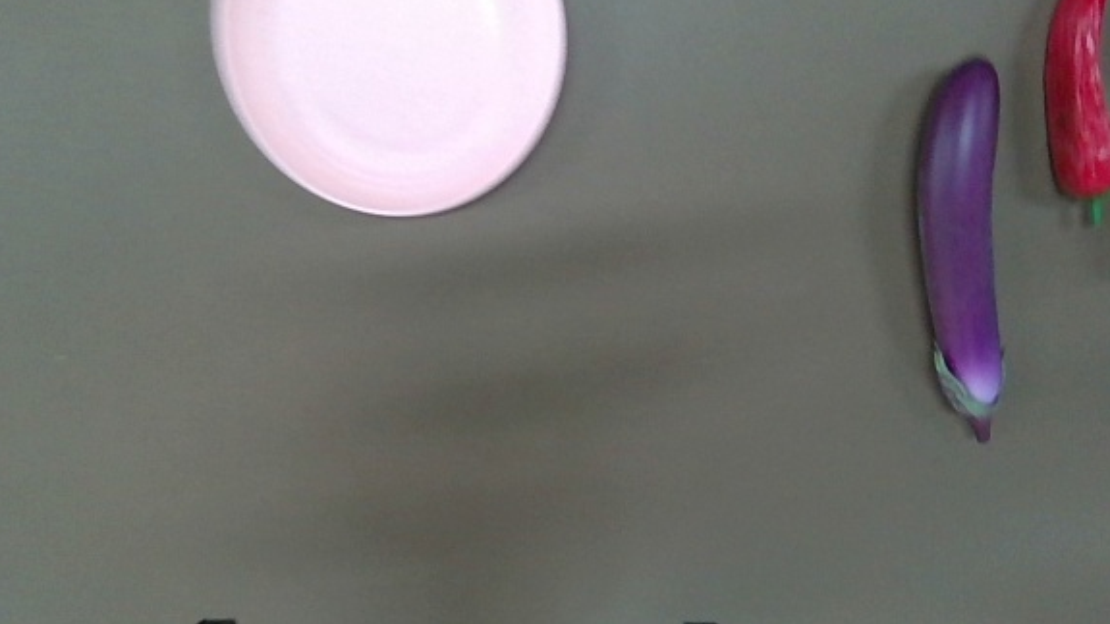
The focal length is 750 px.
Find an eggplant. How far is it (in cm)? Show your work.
Pixel: (962, 240)
Endpoints: (955, 66), (962, 416)
Span in pixels = sqrt((962 - 955)^2 + (416 - 66)^2) = 350 px
Actual span: about 22.4 cm
Distance from the camera = focal length * actual span / span in pixels = 750 * 22.4 / 350 = 48.0 cm
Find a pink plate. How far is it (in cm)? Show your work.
Pixel: (388, 43)
Endpoints: (213, 50), (566, 50)
Span in pixels = 566 - 213 = 353 px
Actual span: about 20.1 cm
Distance from the camera = focal length * actual span / span in pixels = 750 * 20.1 / 353 = 42.7 cm
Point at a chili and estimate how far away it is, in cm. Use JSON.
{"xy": [1087, 80], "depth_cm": 43.1}
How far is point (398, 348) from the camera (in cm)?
49.9
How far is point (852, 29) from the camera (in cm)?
43.6
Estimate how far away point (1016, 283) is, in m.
0.49
